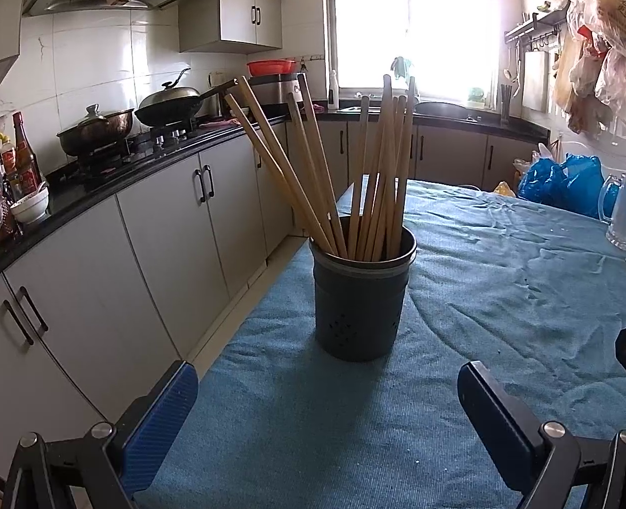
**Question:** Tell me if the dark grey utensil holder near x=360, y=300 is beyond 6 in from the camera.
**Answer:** yes

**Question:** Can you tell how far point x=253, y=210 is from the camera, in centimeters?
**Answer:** 146.4 cm

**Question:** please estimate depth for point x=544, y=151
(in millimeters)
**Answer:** 1001 mm

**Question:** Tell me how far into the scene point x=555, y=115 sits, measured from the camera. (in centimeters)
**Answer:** 103.5 cm

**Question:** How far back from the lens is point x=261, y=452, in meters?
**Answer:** 0.180 m

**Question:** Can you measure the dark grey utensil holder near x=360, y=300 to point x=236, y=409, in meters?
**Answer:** 0.128 m

